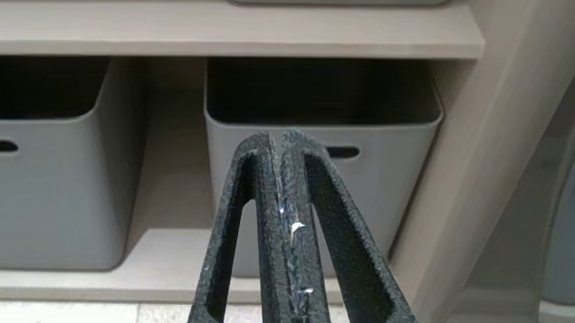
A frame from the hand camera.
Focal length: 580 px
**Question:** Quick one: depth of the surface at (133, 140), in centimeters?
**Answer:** 86.4 cm

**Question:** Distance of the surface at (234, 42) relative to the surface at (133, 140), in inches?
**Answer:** 15.0 in

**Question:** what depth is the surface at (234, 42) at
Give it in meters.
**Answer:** 0.537 m

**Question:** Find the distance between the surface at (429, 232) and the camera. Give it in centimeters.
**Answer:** 70.4 cm

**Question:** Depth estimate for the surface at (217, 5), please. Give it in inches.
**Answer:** 22.7 in

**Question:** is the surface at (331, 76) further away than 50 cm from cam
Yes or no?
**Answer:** Yes

